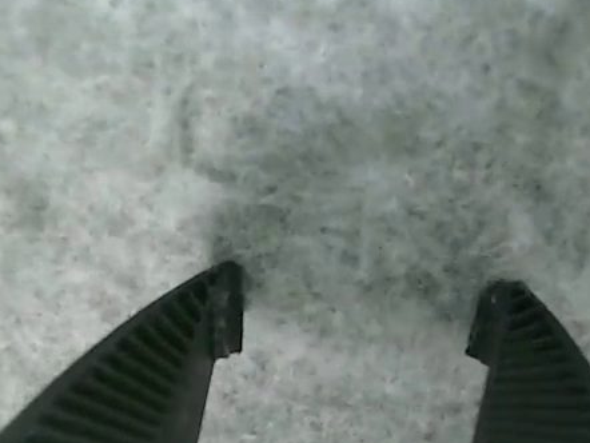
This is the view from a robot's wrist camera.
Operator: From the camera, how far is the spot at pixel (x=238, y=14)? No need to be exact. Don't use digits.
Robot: One hundred one millimetres.
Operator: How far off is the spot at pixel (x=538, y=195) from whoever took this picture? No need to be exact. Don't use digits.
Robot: One hundred fifteen millimetres.
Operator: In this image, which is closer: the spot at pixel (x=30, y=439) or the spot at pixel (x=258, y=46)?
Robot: The spot at pixel (x=30, y=439).
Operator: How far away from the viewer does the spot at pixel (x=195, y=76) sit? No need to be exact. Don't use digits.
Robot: One hundred five millimetres.
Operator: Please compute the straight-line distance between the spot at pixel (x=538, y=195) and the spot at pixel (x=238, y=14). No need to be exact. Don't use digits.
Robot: Sixty-five millimetres.
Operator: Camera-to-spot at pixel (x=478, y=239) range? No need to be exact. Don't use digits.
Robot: One hundred eighteen millimetres.
